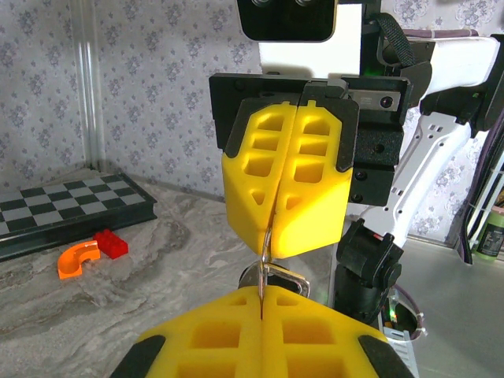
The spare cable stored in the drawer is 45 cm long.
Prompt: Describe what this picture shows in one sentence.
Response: Yellow gripper fingers in the foreground face a white and black robot arm with a similar yellow gripper, with a checkered board and small orange and red pieces on a marbled surface to the left.

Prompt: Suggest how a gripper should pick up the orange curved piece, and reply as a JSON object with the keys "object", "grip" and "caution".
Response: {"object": "orange curved piece", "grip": "close the fingers gently on opposite sides of the curve", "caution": "avoid bumping the red piece beside it"}

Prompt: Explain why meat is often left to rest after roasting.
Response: Resting helps the meat hold on to more of its juices when it is cut.

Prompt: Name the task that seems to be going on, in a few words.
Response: Two grippers handling a thin metal item

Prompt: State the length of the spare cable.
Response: 45 cm

Prompt: How far should the jaws open to grab the red brick at pixel [110, 242]? No need to be exact. Don't use digits.
Response: four centimetres

